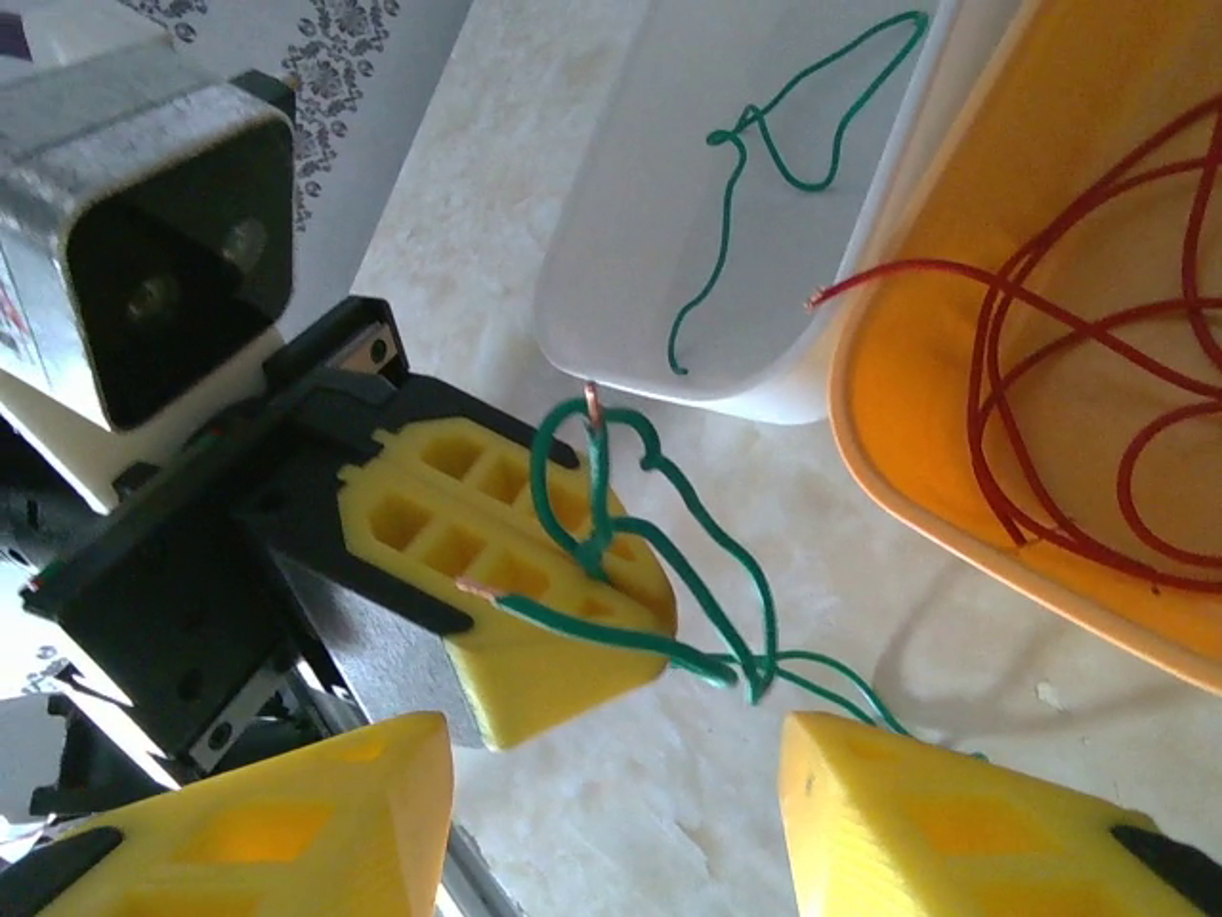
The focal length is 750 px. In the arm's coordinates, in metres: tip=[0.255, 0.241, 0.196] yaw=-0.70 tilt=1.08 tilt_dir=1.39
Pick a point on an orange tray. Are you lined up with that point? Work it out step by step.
Orange tray: pixel (1089, 75)
Spot straight below the gripper: (1043, 774)
Gap right in the image ~ 0.067 m
Gap up in the image ~ 0.199 m
Image right, in the arm's axes = (cos(yaw), sin(yaw)) = (cos(-0.70), sin(-0.70)) = (0.765, -0.644)
Image up, in the arm's axes = (-sin(yaw), cos(yaw)) = (0.644, 0.765)
Move = gap right * image right + gap up * image up = 0.067 * (0.765, -0.644) + 0.199 * (0.644, 0.765) = (0.179, 0.109) m
Goal = tip + move = (0.255, 0.241) + (0.179, 0.109) = (0.434, 0.350) m
Length of the move = sqrt(0.179**2 + 0.109**2) = 0.210 m
Lined up (within 0.02 m)? 0.210 >= 0.02, so no
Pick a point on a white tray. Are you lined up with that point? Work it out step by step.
White tray: pixel (634, 249)
Spot straight below the gripper: (1043, 774)
Gap right in the image ~ -0.122 m
Gap up in the image ~ 0.241 m
Image right, in the arm's axes = (cos(yaw), sin(yaw)) = (cos(-0.70), sin(-0.70)) = (0.765, -0.644)
Image up, in the arm's axes = (-sin(yaw), cos(yaw)) = (0.644, 0.765)
Move = gap right * image right + gap up * image up = -0.122 * (0.765, -0.644) + 0.241 * (0.644, 0.765) = (0.062, 0.263) m
Goal = tip + move = (0.255, 0.241) + (0.062, 0.263) = (0.317, 0.504) m
Length of the move = sqrt(0.062**2 + 0.263**2) = 0.270 m
Lined up (within 0.02 m)? 0.270 >= 0.02, so no
